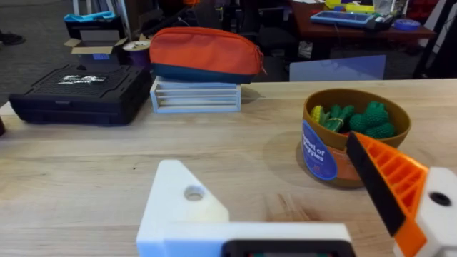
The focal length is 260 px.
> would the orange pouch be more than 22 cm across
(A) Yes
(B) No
B
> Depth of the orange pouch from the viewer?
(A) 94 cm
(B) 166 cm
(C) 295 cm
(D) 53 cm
D
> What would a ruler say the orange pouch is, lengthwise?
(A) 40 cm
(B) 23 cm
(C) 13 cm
B
